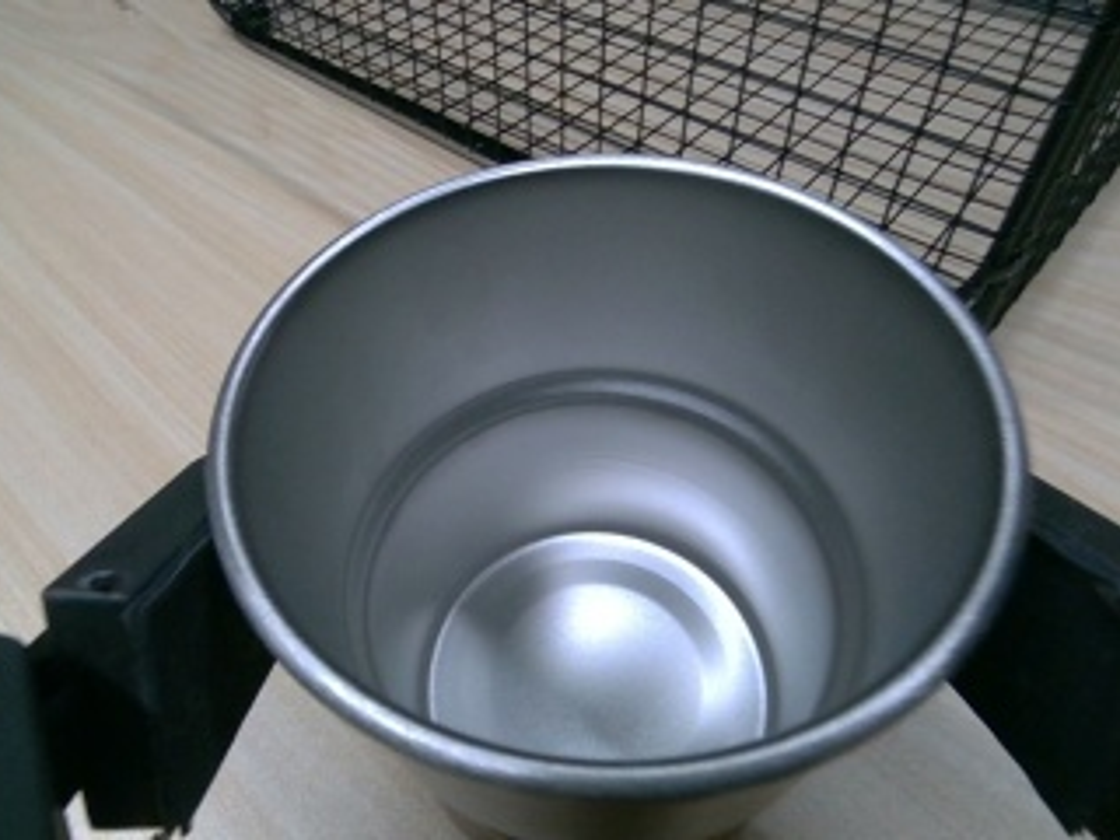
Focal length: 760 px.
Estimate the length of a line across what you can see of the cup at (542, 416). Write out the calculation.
True size ≈ 6.6 cm
Opposite edges: (335, 242), (897, 715)
Size in the image = √((897 − 335)² + (715 − 242)²) = 735 px
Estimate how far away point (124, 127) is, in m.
0.282
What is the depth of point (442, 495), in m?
0.107
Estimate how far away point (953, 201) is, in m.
0.220
